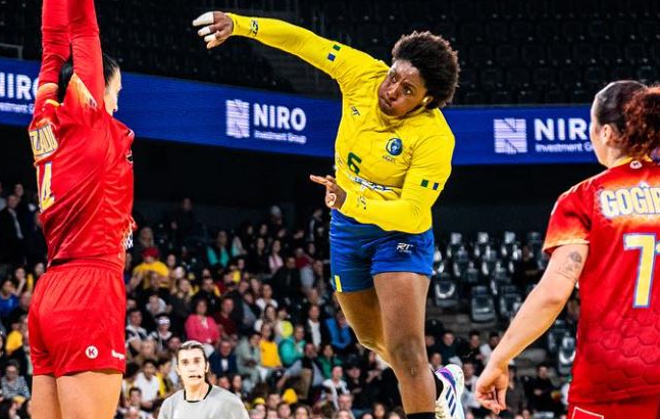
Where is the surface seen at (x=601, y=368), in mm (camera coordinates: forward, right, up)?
(4696, 959, -560)

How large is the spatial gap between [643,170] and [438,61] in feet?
7.46

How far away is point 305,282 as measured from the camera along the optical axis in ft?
70.7

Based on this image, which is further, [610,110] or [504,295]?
[504,295]

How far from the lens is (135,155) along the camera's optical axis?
24.9 meters

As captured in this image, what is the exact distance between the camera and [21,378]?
15210 millimetres

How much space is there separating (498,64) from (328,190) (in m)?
19.9

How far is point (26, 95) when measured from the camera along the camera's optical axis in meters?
20.0

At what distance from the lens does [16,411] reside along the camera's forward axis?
548 inches

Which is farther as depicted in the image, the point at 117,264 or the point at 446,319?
the point at 446,319

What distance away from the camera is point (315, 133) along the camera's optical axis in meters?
23.6

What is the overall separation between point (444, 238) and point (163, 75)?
23.8ft

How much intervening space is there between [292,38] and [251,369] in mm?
11551

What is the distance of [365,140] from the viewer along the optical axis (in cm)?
705

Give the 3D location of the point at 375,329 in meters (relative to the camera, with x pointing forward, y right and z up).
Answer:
(7.40, 0.26, -0.67)

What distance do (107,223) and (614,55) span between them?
71.5 ft

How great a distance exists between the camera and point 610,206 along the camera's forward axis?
187 inches

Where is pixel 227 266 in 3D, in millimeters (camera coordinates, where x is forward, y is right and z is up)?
(21323, -1643, -911)

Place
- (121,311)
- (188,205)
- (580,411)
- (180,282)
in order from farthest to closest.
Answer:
(188,205) > (180,282) > (121,311) > (580,411)

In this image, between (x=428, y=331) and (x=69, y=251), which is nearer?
(x=69, y=251)

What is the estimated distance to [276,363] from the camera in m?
18.7

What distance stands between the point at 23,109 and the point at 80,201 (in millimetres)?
14903

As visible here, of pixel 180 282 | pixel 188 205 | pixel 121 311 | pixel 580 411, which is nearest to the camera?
pixel 580 411
